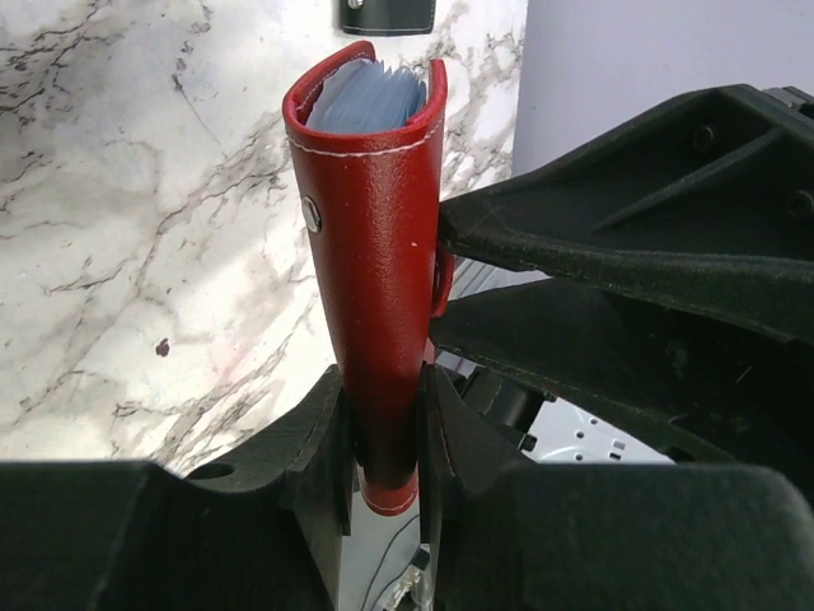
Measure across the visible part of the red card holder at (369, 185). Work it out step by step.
Real size ≈ 11.8 cm
Edge pixels: (362, 42), (381, 513)
Size in the image = √((381 − 362)² + (513 − 42)²) = 471 px
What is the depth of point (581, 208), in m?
0.12
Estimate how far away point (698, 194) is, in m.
0.12
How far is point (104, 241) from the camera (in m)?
0.20
